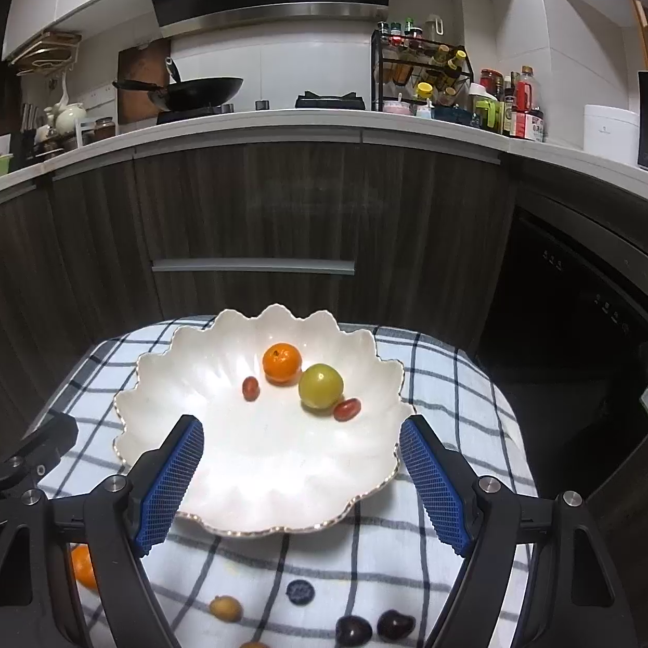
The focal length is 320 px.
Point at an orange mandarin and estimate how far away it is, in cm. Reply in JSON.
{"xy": [281, 362], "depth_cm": 36.4}
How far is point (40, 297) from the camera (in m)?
0.78
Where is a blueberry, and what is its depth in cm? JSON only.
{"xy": [299, 591], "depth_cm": 18.2}
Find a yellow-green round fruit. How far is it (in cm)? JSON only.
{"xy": [321, 386], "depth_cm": 32.7}
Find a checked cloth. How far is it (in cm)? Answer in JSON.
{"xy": [453, 388], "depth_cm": 36.5}
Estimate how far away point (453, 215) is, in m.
0.71
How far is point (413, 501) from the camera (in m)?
0.25
